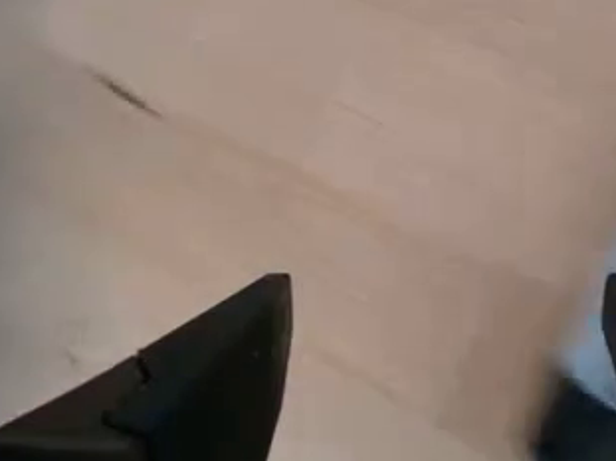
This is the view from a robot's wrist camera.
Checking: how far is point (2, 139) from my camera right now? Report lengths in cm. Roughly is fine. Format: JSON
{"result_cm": 22}
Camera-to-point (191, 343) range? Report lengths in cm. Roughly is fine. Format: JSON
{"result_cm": 8}
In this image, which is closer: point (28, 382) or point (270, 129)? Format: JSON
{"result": "point (270, 129)"}
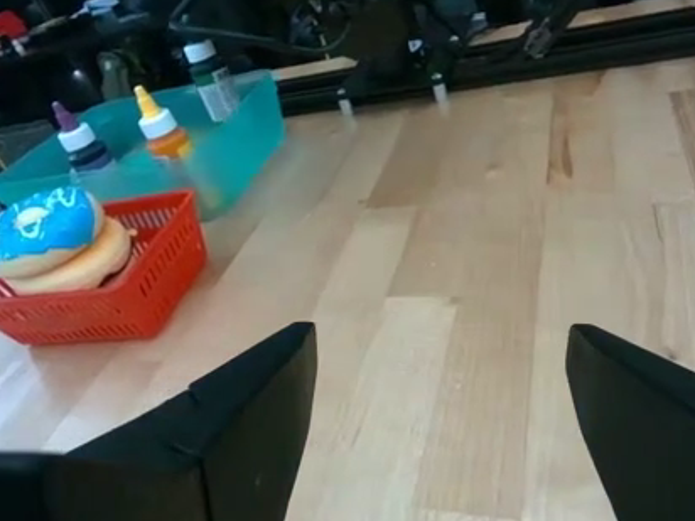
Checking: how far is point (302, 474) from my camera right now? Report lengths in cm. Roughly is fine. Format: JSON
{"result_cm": 27}
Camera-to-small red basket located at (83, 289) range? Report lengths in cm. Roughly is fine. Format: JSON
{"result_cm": 36}
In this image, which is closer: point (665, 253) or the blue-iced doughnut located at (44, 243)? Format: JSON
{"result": "point (665, 253)"}
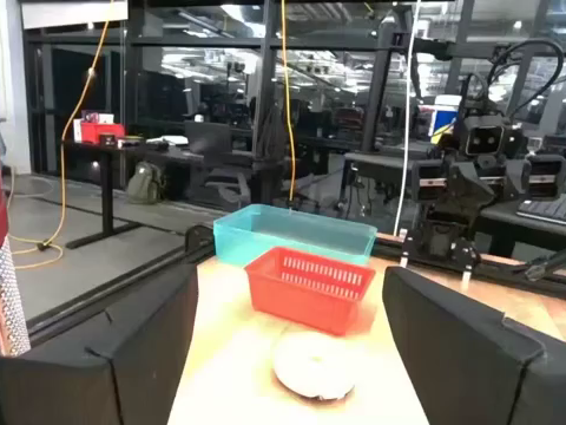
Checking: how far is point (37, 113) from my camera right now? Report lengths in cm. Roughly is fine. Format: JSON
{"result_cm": 428}
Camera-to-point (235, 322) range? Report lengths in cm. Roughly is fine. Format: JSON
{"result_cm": 48}
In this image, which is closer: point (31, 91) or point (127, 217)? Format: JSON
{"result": "point (127, 217)"}
